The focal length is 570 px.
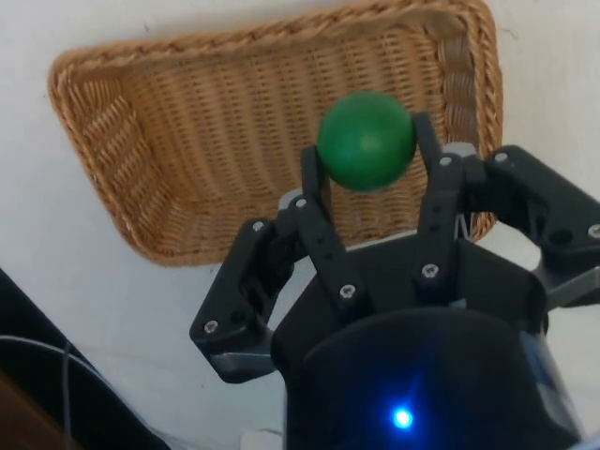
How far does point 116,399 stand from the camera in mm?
829

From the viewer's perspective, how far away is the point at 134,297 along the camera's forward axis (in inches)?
24.63

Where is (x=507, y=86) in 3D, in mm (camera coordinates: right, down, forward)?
(147, -106, 411)

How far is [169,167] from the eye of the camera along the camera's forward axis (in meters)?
0.487

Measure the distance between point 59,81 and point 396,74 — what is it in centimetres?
23.1

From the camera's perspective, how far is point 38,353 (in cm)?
81.4

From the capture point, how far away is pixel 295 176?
47.9 centimetres

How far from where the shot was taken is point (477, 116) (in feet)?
1.229

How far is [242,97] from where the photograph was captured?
437 millimetres

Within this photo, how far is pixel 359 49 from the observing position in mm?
403

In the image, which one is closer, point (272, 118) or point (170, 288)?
point (272, 118)

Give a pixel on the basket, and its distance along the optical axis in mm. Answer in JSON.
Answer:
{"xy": [104, 104], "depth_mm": 430}

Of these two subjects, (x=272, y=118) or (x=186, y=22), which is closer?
(x=186, y=22)

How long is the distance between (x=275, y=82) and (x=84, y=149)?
148 millimetres

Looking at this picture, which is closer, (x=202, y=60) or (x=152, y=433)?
(x=202, y=60)

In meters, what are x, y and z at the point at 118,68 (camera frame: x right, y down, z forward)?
(-0.129, -0.117, 0.403)

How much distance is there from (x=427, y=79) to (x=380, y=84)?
33 mm

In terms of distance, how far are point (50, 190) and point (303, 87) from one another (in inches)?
10.62

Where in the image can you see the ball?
[365, 141]
